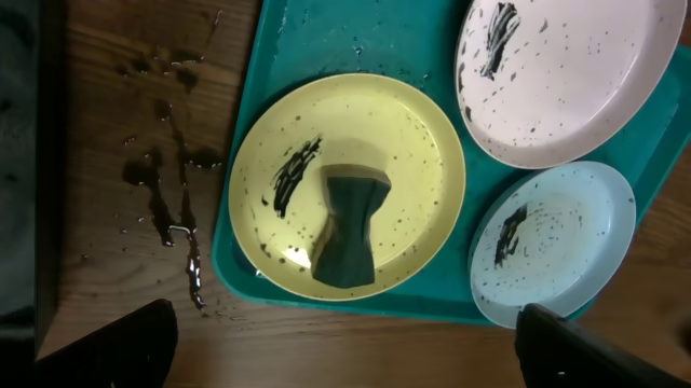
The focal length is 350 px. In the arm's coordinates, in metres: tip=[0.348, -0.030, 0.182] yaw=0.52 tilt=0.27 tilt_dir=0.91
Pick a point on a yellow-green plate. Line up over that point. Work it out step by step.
Yellow-green plate: at (382, 127)
Spot straight below the gripper: (284, 156)
Offset right in the image: about 0.075 m
Offset up in the image: about 0.020 m
Image right, in the arm's axes = (cos(yaw), sin(yaw)) = (cos(0.52), sin(0.52)) = (0.868, 0.497)
Image up, in the arm's axes = (-sin(yaw), cos(yaw)) = (-0.497, 0.868)
Move = offset right * image right + offset up * image up = 0.075 * (0.868, 0.497) + 0.020 * (-0.497, 0.868) = (0.055, 0.055) m
Target = tip + move = (0.348, -0.030) + (0.055, 0.055) = (0.403, 0.025) m
Distance to move = sqrt(0.055^2 + 0.055^2) = 0.078 m
Lined up before the move (within 0.02 m)? 0.078 >= 0.02, so no
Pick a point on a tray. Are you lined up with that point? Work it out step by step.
Tray: at (322, 38)
Spot straight below the gripper: (284, 156)
Offset right in the image: about 0.029 m
Offset up in the image: about 0.083 m
Image right, in the arm's axes = (cos(yaw), sin(yaw)) = (cos(0.52), sin(0.52)) = (0.868, 0.497)
Image up, in the arm's axes = (-sin(yaw), cos(yaw)) = (-0.497, 0.868)
Move = offset right * image right + offset up * image up = 0.029 * (0.868, 0.497) + 0.083 * (-0.497, 0.868) = (-0.016, 0.086) m
Target = tip + move = (0.348, -0.030) + (-0.016, 0.086) = (0.332, 0.056) m
Distance to move = sqrt((-0.016)^2 + 0.086^2) = 0.087 m
Lined up (within 0.02 m)? 0.087 >= 0.02, so no
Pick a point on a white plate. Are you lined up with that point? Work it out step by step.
White plate: at (588, 49)
Spot straight below the gripper: (284, 156)
Offset right in the image: about 0.246 m
Offset up in the image: about 0.082 m
Image right, in the arm's axes = (cos(yaw), sin(yaw)) = (cos(0.52), sin(0.52)) = (0.868, 0.497)
Image up, in the arm's axes = (-sin(yaw), cos(yaw)) = (-0.497, 0.868)
Move = offset right * image right + offset up * image up = 0.246 * (0.868, 0.497) + 0.082 * (-0.497, 0.868) = (0.173, 0.193) m
Target = tip + move = (0.348, -0.030) + (0.173, 0.193) = (0.521, 0.163) m
Distance to move = sqrt(0.173^2 + 0.193^2) = 0.259 m
Lined up (within 0.02 m)? 0.259 >= 0.02, so no
